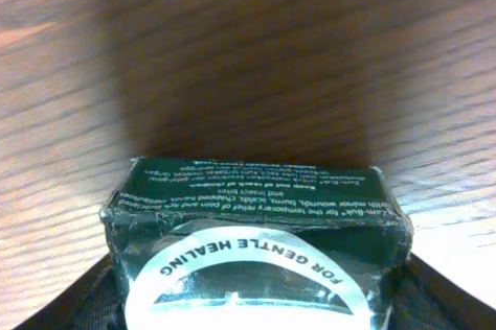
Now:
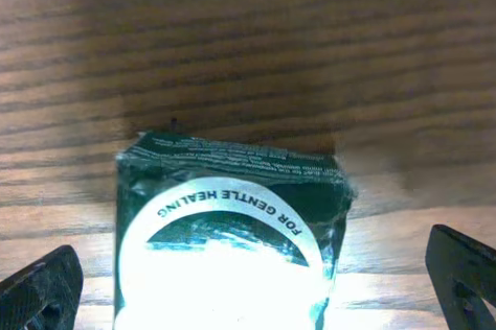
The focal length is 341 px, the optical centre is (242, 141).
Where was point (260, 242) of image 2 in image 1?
moved
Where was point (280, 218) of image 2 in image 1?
moved
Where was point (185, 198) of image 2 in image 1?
moved
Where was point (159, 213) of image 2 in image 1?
moved
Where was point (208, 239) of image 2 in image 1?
moved
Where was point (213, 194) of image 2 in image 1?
moved
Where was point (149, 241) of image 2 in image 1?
moved
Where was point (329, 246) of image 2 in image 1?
moved
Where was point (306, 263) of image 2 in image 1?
moved
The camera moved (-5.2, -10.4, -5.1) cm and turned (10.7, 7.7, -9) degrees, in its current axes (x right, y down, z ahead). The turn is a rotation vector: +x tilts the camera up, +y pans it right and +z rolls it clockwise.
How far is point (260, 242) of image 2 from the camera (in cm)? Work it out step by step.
Same point in image 1: it moved, so can't triangulate
Estimated depth ≈ 8.8 cm
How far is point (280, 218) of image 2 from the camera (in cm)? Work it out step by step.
Same point in image 1: it moved, so can't triangulate
Estimated depth ≈ 8.8 cm
